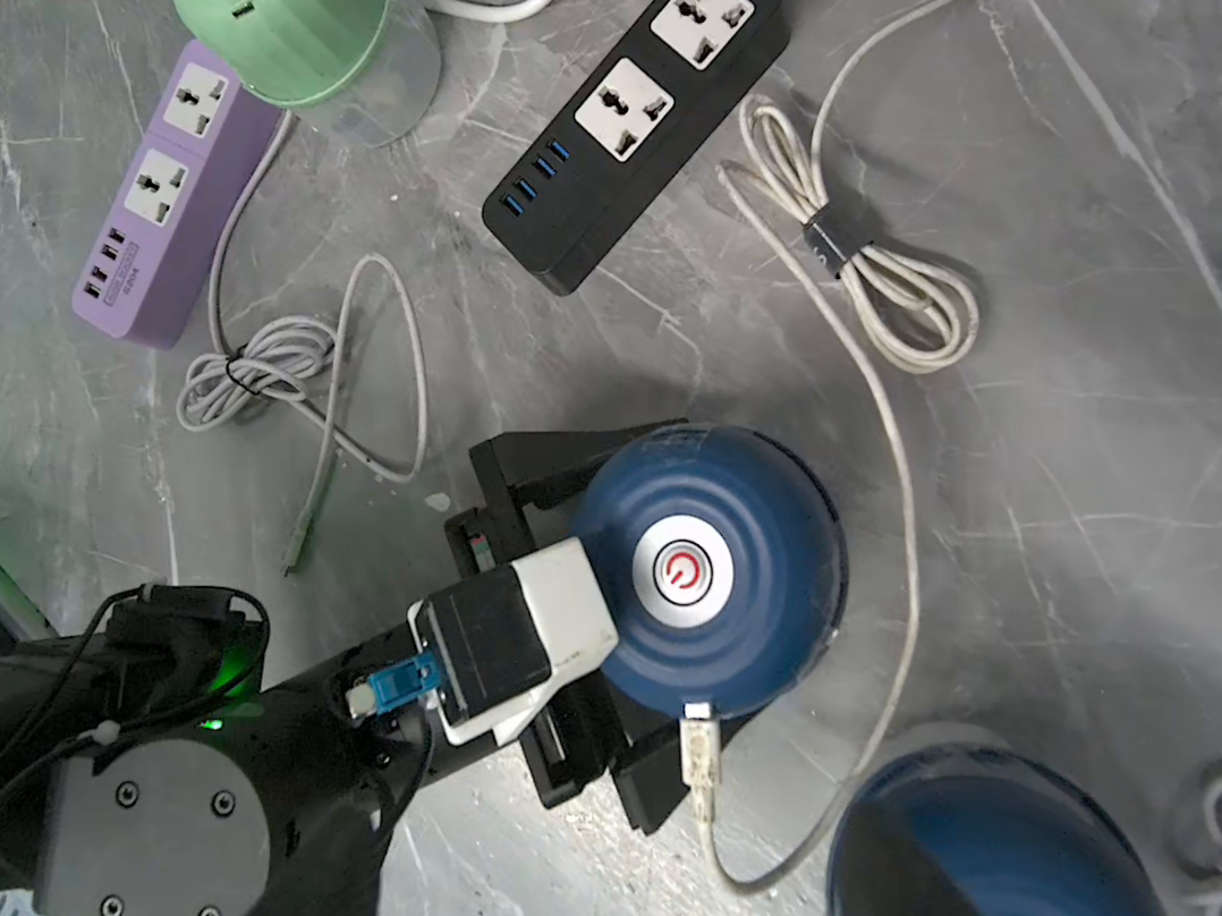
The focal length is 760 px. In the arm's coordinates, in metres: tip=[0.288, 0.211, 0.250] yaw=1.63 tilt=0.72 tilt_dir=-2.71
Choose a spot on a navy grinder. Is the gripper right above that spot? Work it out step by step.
Navy grinder: at (747, 647)
Going straight down, the gripper lands at: (761, 663)
Offset right in the image ≈ 0.007 m
Offset up in the image ≈ 0.014 m
Image right, in the arm's axes = (cos(yaw), sin(yaw)) = (cos(1.63), sin(1.63)) = (-0.059, 0.998)
Image up, in the arm's axes = (-sin(yaw), cos(yaw)) = (-0.998, -0.059)
Move = offset right * image right + offset up * image up = 0.007 * (-0.059, 0.998) + 0.014 * (-0.998, -0.059) = (-0.014, 0.006) m
Target = tip + move = (0.288, 0.211) + (-0.014, 0.006) = (0.274, 0.217) m
Length of the move = sqrt((-0.014)^2 + 0.006^2) = 0.015 m
Lined up (within 0.02 m)? 0.015 < 0.02, so yes
